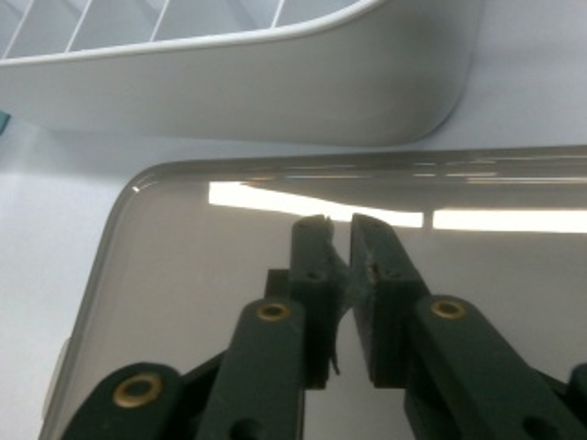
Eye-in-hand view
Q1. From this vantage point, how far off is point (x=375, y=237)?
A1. 0.092 m, roughly.

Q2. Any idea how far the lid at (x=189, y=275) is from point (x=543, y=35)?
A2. About 0.182 m apart.

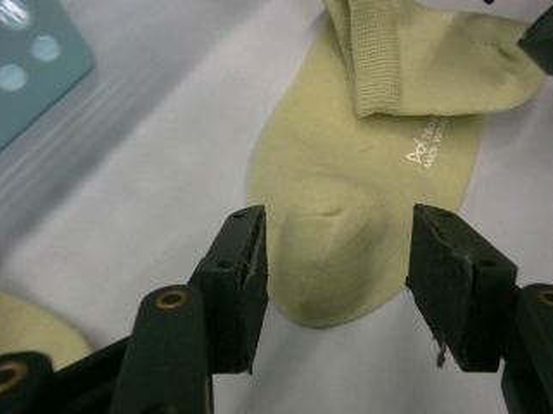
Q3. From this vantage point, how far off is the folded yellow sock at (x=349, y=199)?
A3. 0.126 m, roughly.

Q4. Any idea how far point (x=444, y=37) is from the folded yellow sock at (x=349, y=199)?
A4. About 0.081 m apart.

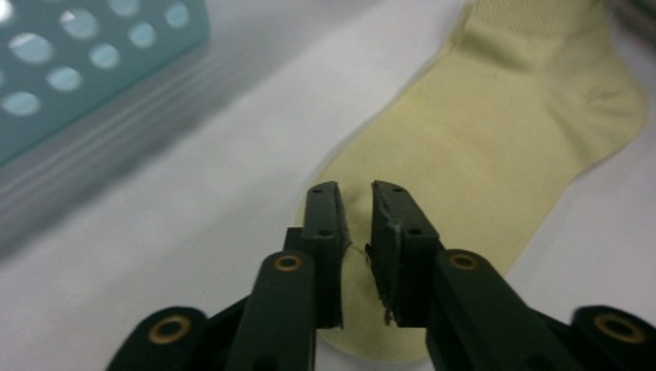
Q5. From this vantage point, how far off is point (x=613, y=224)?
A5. 0.149 m, roughly.

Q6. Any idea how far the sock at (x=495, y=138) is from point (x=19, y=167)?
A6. About 0.192 m apart.

